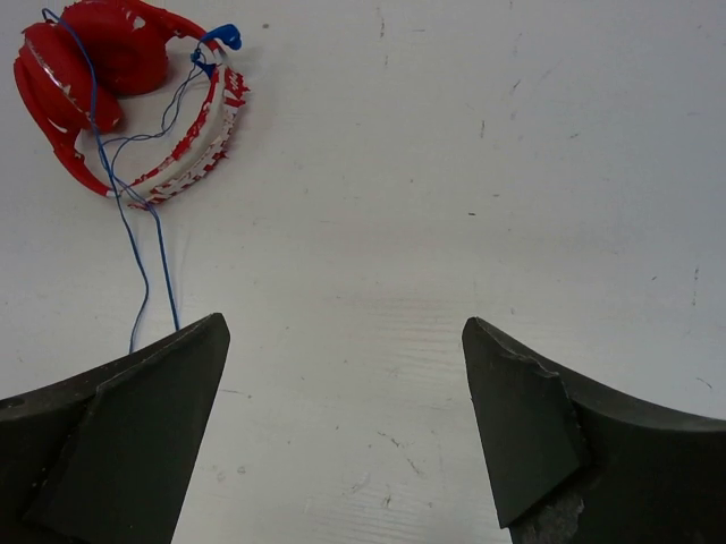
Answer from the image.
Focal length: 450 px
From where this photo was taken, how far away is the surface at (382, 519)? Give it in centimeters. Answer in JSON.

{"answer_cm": 27}

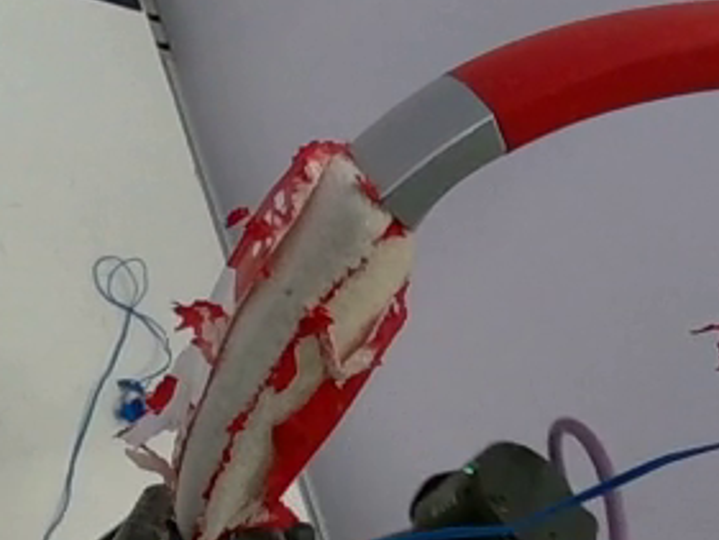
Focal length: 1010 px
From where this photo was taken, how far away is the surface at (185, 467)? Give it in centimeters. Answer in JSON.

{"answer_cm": 11}

